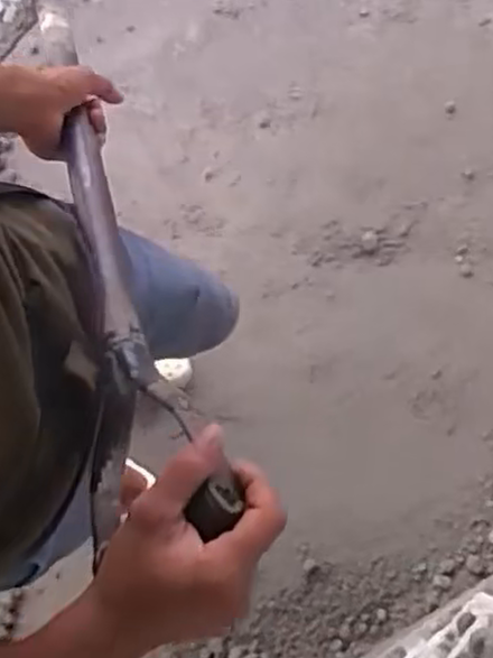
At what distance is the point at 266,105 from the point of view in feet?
5.894

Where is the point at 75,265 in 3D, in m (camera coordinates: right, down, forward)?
(-0.135, -0.051, 0.613)

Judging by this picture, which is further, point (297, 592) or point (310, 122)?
point (310, 122)

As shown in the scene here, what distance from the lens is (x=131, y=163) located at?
1706mm

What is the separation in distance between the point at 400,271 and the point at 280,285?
0.823 feet

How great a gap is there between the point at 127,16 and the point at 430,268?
95.9 centimetres

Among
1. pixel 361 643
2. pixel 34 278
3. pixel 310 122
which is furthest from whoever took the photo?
pixel 310 122

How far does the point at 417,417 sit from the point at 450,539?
0.232 metres

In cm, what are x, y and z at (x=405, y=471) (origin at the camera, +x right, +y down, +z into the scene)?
(30.6, 27.3, 153.7)

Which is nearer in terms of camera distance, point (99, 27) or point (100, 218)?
point (100, 218)

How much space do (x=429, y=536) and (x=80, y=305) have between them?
3.594ft

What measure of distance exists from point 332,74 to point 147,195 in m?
0.512

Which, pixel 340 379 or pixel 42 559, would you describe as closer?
pixel 42 559

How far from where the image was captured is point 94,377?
22.90 inches

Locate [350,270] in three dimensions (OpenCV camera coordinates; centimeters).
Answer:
(21.8, -12.3, 164.0)

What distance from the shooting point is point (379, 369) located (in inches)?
62.57

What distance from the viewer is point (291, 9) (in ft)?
6.002

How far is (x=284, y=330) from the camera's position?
1.628 meters

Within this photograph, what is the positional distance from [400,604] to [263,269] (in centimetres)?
70.4

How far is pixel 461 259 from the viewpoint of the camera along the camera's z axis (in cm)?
162.1

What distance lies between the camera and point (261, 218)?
5.516 ft

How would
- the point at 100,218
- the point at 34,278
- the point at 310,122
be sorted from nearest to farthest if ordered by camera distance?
1. the point at 34,278
2. the point at 100,218
3. the point at 310,122

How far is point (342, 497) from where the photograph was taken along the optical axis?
1.540m
